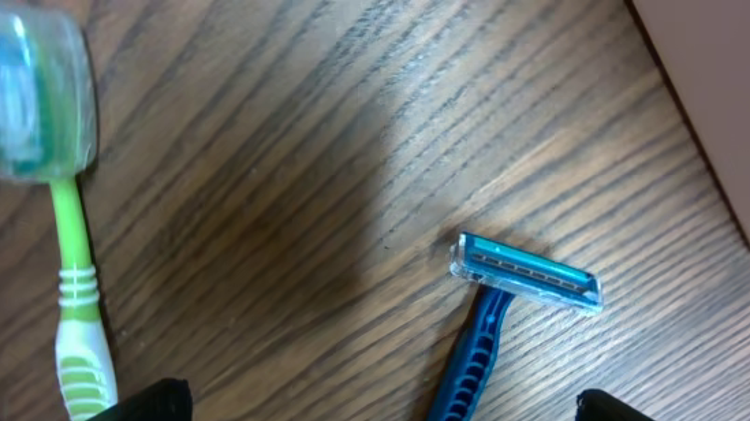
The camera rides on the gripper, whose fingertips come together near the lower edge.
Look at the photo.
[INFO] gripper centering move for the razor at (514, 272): right by 0.035 m and up by 0.015 m
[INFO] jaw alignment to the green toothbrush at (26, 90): left by 0.071 m and up by 0.062 m
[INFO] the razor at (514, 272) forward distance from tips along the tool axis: 0.031 m
